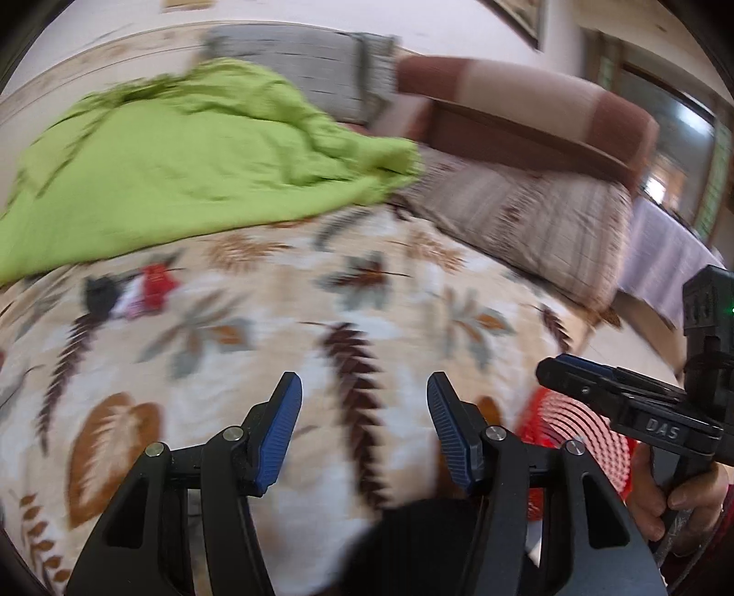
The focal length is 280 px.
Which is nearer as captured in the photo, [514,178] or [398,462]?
[398,462]

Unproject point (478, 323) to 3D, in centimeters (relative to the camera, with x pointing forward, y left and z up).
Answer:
(37.4, -15.9, -2.6)

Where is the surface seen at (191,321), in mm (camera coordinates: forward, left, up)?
(305, 218, -20)

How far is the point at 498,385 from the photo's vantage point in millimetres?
300

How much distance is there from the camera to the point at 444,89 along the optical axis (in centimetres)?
70.0

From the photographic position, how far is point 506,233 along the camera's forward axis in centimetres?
52.7

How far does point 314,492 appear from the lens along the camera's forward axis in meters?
0.186

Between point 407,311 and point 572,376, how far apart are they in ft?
0.821

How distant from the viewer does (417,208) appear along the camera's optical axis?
0.649 metres

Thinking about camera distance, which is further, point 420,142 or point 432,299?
point 420,142

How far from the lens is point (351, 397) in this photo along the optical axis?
26.1cm

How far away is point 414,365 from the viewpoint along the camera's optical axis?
303mm

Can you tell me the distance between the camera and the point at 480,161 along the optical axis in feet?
2.436

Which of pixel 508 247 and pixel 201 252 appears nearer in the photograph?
pixel 201 252

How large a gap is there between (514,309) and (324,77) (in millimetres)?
855

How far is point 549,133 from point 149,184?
945 mm

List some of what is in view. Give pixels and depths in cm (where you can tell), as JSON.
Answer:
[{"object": "grey pillow", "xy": [312, 60]}, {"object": "red wrapper", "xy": [158, 280], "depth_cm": 30.8}, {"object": "green quilt", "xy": [184, 151], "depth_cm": 46.6}, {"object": "striped cushion", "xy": [542, 229], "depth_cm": 48.7}, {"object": "leaf-patterned blanket", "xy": [367, 294], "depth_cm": 40.0}, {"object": "brown headboard", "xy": [528, 119], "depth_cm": 53.6}]

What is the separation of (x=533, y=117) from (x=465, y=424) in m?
0.802
